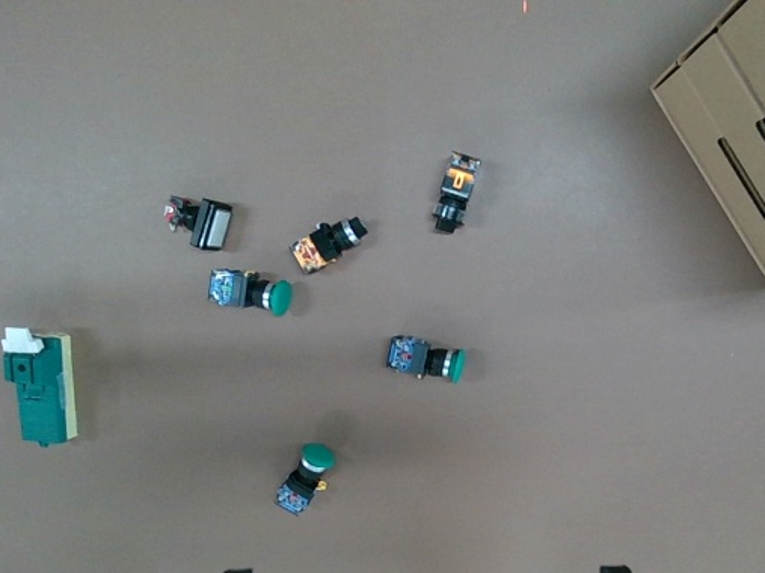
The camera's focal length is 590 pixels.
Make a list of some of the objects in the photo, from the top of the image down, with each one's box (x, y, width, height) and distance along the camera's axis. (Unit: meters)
- small toy robot: [433, 151, 48, 83], 0.569 m
- small toy robot: [164, 196, 68, 54], 0.591 m
- small toy robot: [290, 217, 77, 57], 0.596 m
- small toy robot: [208, 268, 85, 49], 0.604 m
- small toy robot: [2, 327, 76, 121], 0.618 m
- small toy robot: [386, 336, 80, 47], 0.613 m
- small toy robot: [275, 443, 61, 73], 0.648 m

